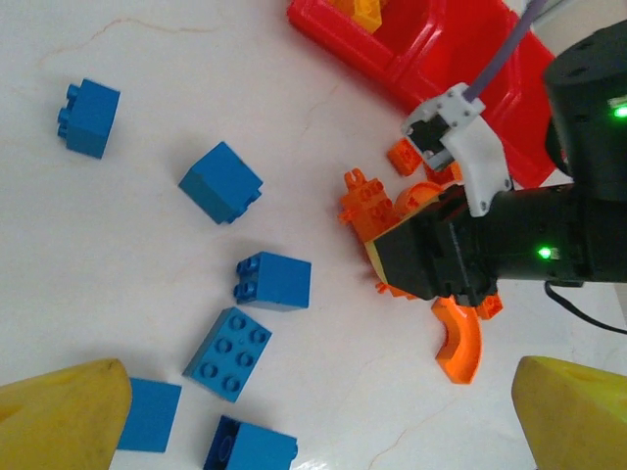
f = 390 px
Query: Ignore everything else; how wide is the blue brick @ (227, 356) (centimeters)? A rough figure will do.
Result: 3
